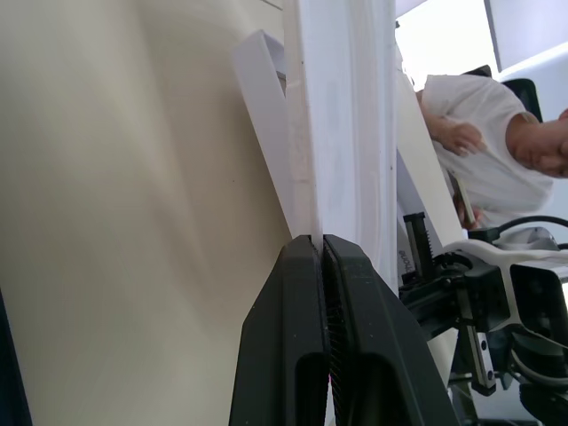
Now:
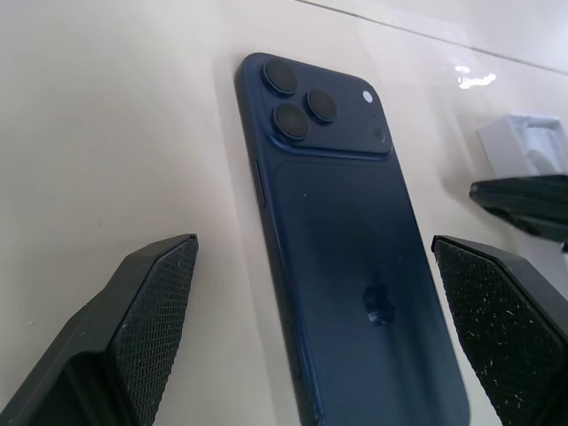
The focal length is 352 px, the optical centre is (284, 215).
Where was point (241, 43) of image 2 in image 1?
out of view
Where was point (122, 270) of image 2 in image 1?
on the gripper
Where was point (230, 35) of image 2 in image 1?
out of view
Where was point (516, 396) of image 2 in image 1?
on the gripper
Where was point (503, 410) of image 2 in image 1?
on the gripper
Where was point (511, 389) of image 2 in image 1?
on the gripper
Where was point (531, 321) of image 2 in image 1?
on the gripper
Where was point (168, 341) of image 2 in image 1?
on the gripper
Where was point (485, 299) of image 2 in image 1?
on the gripper
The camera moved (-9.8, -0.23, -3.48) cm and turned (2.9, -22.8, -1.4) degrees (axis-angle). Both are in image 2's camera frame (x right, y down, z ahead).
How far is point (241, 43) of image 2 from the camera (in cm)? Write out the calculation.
In image 1: out of view, so can't triangulate
Estimated depth: about 14.2 cm
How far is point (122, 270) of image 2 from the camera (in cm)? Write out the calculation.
In image 1: it moves with the camera, so can't triangulate
Estimated depth: about 7.2 cm
